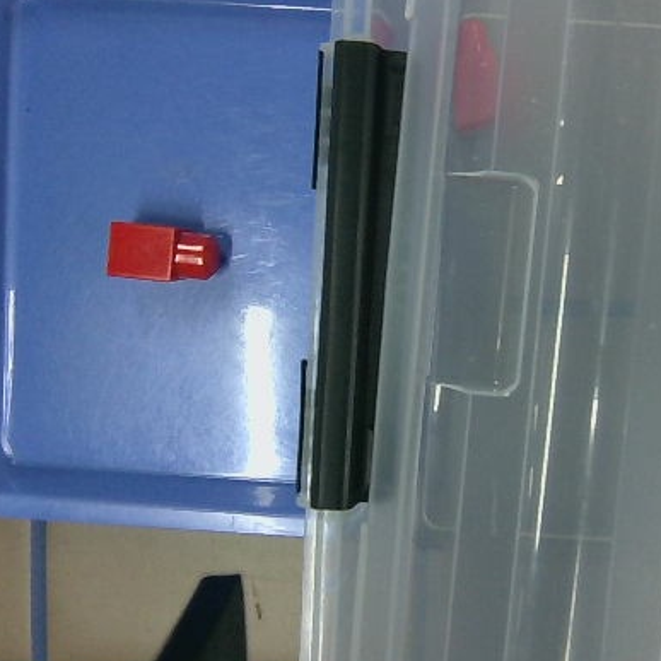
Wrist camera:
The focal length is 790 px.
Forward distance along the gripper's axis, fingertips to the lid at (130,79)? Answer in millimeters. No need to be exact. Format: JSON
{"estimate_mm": 322}
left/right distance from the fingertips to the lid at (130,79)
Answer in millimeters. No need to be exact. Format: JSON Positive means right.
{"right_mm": -189}
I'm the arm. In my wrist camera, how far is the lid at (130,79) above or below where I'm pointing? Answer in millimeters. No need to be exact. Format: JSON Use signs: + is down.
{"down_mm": -153}
